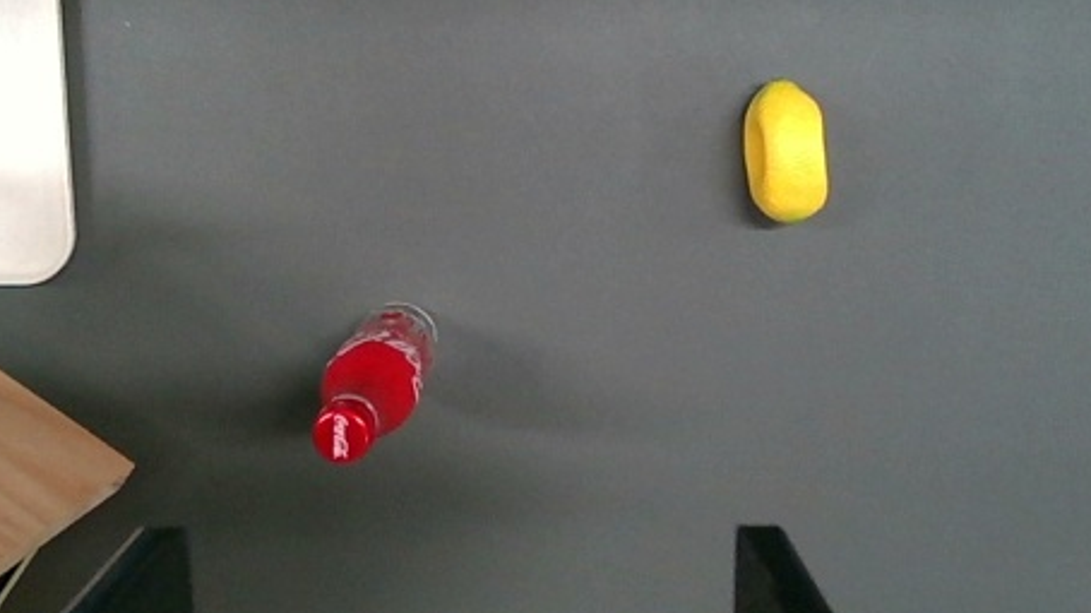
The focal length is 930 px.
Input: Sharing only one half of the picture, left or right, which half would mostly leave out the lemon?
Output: Left
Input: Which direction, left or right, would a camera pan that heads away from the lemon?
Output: Left
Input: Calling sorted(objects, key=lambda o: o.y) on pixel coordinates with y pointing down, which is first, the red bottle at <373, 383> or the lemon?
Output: The lemon
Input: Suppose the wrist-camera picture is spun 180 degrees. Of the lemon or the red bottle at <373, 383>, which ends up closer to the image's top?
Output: The red bottle
